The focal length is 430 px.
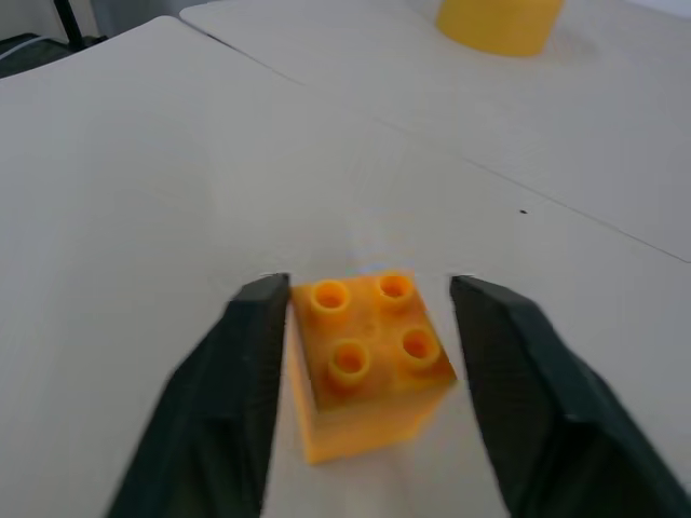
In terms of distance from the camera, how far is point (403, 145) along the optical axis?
0.714ft

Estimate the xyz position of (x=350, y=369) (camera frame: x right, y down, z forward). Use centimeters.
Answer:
(0.1, 2.4, 9.4)

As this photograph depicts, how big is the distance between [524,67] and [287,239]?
0.239 metres

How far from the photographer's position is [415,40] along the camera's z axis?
31.5 cm

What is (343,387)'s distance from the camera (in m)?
0.091

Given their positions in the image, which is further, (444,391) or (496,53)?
(496,53)

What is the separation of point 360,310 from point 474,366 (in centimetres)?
2.9

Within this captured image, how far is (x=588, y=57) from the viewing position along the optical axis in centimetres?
32.1

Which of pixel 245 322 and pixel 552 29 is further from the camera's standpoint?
pixel 552 29

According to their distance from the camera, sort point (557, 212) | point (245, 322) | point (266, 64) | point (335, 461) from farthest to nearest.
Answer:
point (266, 64)
point (557, 212)
point (335, 461)
point (245, 322)

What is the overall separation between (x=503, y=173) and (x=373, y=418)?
0.506 feet

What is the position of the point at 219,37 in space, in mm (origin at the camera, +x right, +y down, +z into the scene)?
(-85, -151, 286)

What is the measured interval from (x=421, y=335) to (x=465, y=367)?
0.50 inches

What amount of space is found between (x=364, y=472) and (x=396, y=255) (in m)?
0.079

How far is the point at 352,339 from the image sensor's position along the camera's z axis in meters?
0.096

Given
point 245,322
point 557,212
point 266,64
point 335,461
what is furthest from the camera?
point 266,64

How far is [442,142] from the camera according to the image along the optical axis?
0.222 metres

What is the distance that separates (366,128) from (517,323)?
17.2 cm

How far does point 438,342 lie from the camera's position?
97mm

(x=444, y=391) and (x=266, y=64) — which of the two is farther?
(x=266, y=64)

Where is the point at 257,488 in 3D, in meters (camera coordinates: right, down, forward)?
(-0.015, 0.039, 0.073)

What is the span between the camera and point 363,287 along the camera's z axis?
10.7 cm

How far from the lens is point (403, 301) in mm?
103
